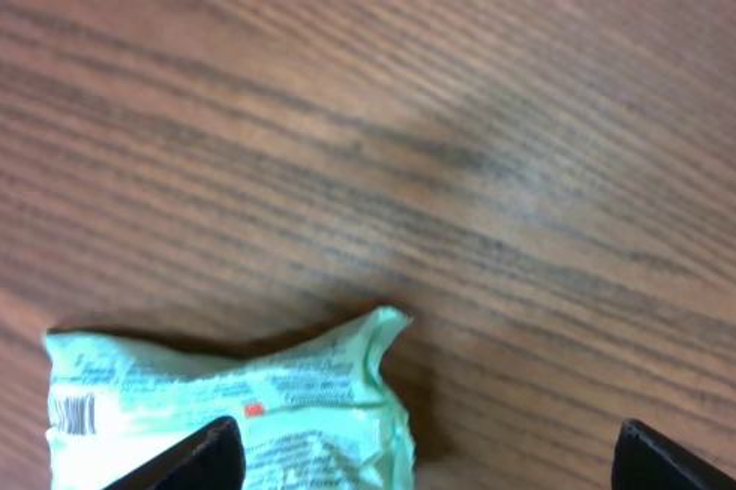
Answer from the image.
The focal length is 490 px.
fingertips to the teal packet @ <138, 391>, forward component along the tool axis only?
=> 4.9 cm.
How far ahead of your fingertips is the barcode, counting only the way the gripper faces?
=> 4.8 cm.
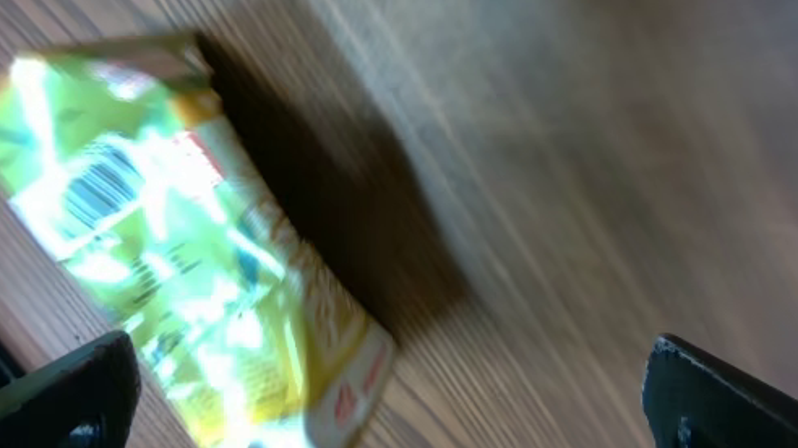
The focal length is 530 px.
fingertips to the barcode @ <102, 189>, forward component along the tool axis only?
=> 4.4 cm.
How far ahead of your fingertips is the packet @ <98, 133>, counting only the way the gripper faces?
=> 4.4 cm.
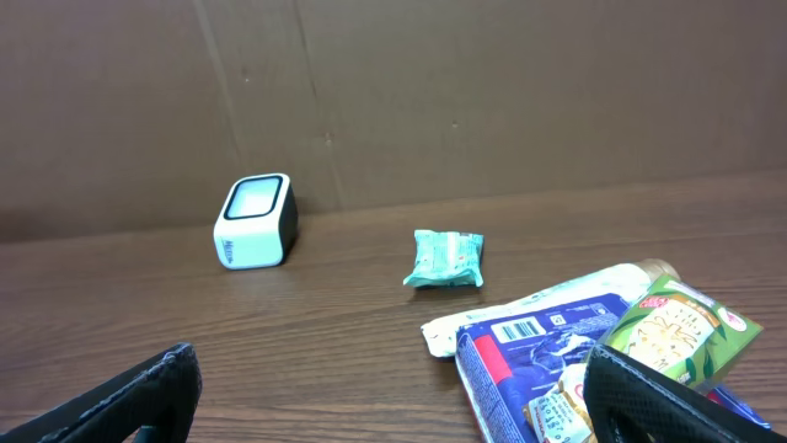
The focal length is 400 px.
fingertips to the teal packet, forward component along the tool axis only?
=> 31.6 cm.
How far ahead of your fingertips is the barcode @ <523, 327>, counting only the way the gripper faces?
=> 14.7 cm.
